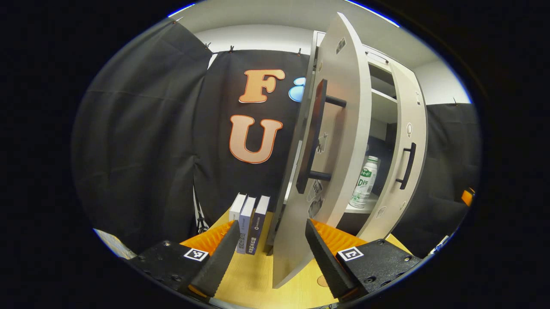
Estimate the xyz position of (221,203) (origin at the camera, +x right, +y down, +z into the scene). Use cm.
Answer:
(-36.0, 36.0, 83.8)

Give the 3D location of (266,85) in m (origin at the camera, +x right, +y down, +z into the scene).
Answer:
(-0.054, -0.530, 0.791)

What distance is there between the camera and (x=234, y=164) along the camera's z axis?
0.816 m

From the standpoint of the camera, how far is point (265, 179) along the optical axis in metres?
0.805

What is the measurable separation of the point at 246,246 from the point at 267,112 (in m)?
0.782

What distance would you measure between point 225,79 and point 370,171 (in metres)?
1.050

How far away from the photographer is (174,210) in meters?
0.586

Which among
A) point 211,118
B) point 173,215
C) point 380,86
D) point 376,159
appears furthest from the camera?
point 211,118

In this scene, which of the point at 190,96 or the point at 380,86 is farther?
the point at 190,96

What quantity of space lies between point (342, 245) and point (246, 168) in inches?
30.17

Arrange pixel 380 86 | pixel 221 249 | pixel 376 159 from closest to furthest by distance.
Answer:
1. pixel 221 249
2. pixel 376 159
3. pixel 380 86

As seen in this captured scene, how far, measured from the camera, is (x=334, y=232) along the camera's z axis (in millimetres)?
102

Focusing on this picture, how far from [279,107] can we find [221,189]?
0.698 meters

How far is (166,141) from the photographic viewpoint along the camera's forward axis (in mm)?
543

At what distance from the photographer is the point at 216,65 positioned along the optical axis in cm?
78.3

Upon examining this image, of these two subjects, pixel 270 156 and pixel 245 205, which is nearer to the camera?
pixel 245 205

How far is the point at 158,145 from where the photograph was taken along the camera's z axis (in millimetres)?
499

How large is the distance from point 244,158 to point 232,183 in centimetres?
19.9

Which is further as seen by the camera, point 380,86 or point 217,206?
point 217,206

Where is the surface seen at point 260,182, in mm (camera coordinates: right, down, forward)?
(-88, 178, 810)

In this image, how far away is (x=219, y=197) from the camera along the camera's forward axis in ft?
2.746

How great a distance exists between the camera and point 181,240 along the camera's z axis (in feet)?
1.920
